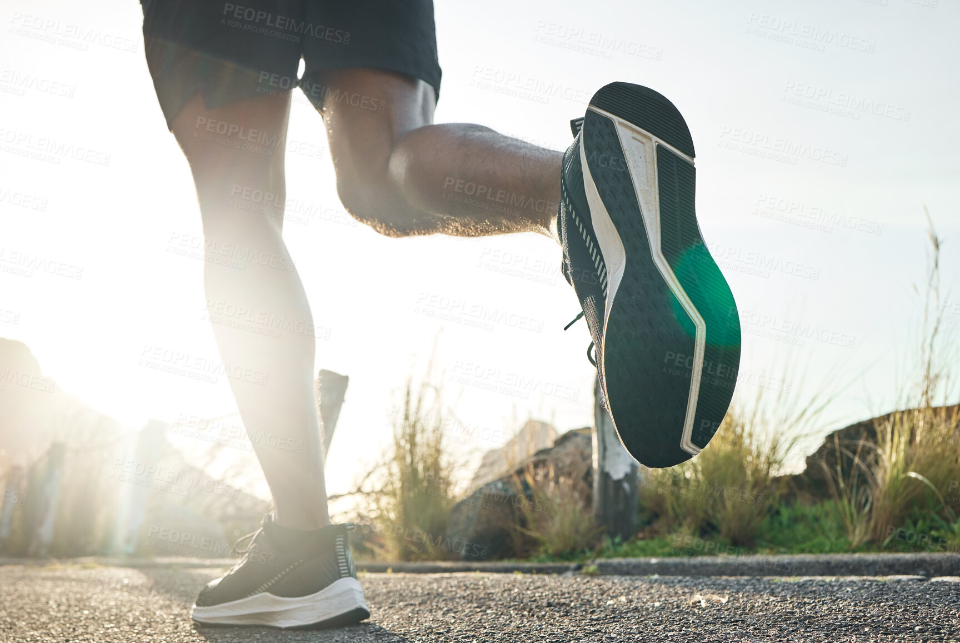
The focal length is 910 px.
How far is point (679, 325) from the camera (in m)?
0.66
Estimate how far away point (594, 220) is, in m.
0.70
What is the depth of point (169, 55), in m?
0.91
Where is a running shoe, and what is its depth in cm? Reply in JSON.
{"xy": [647, 275], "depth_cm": 67.5}
